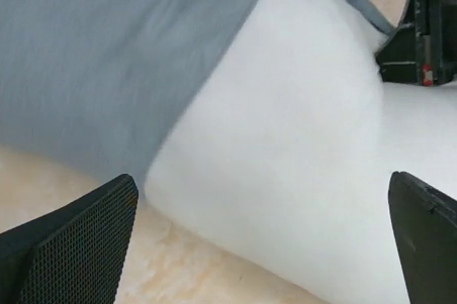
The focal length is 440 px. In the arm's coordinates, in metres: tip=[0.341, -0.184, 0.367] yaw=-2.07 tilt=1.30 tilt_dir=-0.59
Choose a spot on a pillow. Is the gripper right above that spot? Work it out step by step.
Pillow: pixel (311, 138)
Spot straight below the gripper: (151, 275)
Error right in the image ≈ 0.100 m
Error up in the image ≈ 0.094 m
Image right, in the arm's axes = (cos(yaw), sin(yaw)) = (cos(-2.07), sin(-2.07)) = (-0.479, -0.878)
Image up, in the arm's axes = (-sin(yaw), cos(yaw)) = (0.878, -0.479)
Move = error right · image right + error up · image up = 0.100 · (-0.479, -0.878) + 0.094 · (0.878, -0.479) = (0.035, -0.133) m
Target = tip + move = (0.341, -0.184) + (0.035, -0.133) = (0.376, -0.317) m
Distance to move = √(0.035² + (-0.133)²) = 0.138 m
Lined up (within 0.02 m)? 0.138 ≥ 0.02, so no
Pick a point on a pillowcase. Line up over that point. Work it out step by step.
Pillowcase: pixel (98, 16)
Spot straight below the gripper: (151, 275)
Error right in the image ≈ -0.079 m
Error up in the image ≈ 0.177 m
Image right, in the arm's axes = (cos(yaw), sin(yaw)) = (cos(-2.07), sin(-2.07)) = (-0.479, -0.878)
Image up, in the arm's axes = (-sin(yaw), cos(yaw)) = (0.878, -0.479)
Move = error right · image right + error up · image up = -0.079 · (-0.479, -0.878) + 0.177 · (0.878, -0.479) = (0.193, -0.015) m
Target = tip + move = (0.341, -0.184) + (0.193, -0.015) = (0.534, -0.199) m
Distance to move = √(0.193² + (-0.015)²) = 0.194 m
Already lined up (within 0.02 m)? 0.194 ≥ 0.02, so no
